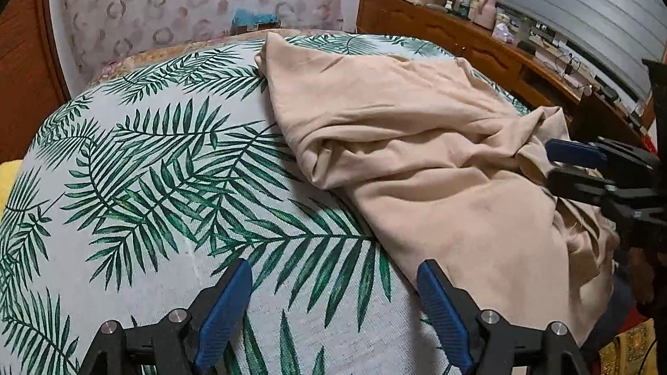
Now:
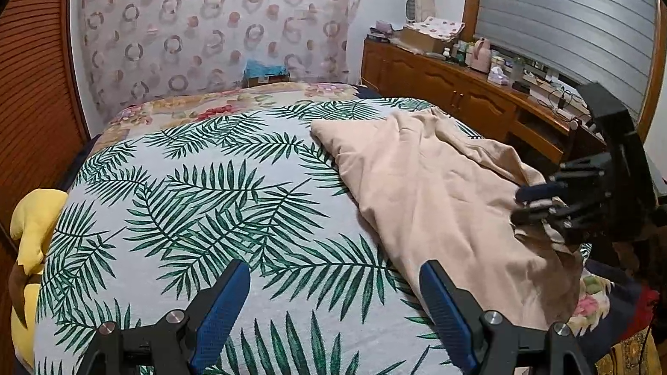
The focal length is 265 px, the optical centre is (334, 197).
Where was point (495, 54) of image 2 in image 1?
[501, 11]
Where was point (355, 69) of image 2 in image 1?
[350, 18]
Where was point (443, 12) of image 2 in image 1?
out of view
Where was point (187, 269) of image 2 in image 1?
[119, 245]
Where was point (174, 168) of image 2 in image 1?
[126, 115]
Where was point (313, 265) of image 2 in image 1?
[286, 238]
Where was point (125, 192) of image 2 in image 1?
[71, 151]
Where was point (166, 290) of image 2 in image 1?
[94, 275]
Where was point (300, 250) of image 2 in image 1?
[268, 215]
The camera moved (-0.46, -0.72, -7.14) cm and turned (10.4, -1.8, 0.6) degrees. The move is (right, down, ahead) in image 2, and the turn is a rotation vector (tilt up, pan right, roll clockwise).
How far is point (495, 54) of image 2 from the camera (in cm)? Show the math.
In image 1: (501, 11)
Lens distortion: too large to triangulate
Depth ~ 133.3 cm
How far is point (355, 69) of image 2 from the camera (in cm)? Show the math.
In image 1: (350, 18)
Lens distortion: too large to triangulate
Depth ~ 216.9 cm
